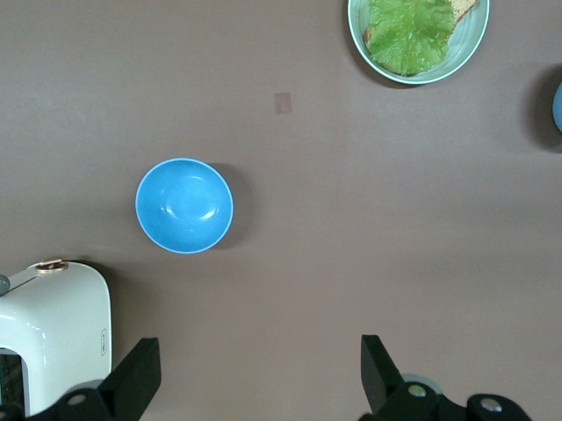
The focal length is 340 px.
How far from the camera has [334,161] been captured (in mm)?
521

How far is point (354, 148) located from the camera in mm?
519

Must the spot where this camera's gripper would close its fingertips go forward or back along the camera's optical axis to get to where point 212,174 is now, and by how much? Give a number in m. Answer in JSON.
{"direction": "forward", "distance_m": 0.316}

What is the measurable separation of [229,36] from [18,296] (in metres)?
0.44

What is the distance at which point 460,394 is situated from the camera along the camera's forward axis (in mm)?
599

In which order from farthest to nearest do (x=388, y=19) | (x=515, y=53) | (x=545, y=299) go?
(x=545, y=299)
(x=515, y=53)
(x=388, y=19)

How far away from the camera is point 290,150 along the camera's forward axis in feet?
1.70

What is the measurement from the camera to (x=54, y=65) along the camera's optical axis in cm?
48.5

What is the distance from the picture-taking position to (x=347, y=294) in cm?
55.9

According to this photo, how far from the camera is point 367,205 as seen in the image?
1.754 ft

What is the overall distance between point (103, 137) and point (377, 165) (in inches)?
16.37

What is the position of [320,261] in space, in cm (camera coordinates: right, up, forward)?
(5.8, -7.6, 54.8)

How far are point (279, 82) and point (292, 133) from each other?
0.08 metres

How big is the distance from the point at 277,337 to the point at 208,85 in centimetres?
41.3

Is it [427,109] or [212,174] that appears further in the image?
[427,109]

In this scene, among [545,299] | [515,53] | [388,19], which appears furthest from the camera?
[545,299]

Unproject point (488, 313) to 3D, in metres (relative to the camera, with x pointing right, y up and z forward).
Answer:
(0.348, -0.169, 0.573)

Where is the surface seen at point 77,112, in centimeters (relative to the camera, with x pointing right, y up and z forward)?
(-30.4, 15.0, 49.7)

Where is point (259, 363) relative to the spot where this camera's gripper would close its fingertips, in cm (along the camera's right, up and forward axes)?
(-3.1, -19.2, 41.2)

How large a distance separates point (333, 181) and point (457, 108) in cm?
21.7

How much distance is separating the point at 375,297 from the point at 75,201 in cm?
50.0

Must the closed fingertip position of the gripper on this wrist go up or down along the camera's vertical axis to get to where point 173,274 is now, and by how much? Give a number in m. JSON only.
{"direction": "down", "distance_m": 0.034}

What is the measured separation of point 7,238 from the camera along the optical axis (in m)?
0.53

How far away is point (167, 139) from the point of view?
0.51m

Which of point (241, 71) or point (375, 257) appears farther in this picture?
point (375, 257)

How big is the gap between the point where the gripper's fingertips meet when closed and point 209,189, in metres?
0.37
